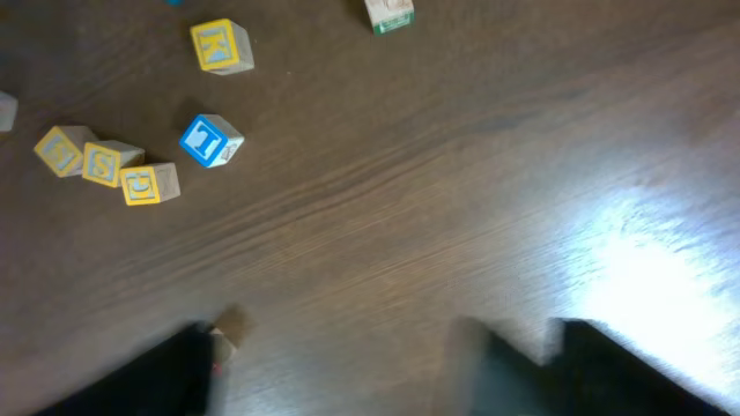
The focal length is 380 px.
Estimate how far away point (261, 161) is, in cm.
31.9
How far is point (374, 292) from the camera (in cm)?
33.6
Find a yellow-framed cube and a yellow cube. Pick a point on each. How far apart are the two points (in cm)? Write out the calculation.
Yellow-framed cube: pixel (111, 155), depth ≈ 29.8 cm
Yellow cube: pixel (60, 146), depth ≈ 30.0 cm
Offset across the image ≈ 4.4 cm
Depth offset = 30.0 − 29.8 = 0.2 cm
Straight-line distance = √(offset across the image² + depth offset²) = √(4.4² + 0.2²) = 4.4 cm
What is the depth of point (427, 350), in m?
0.343
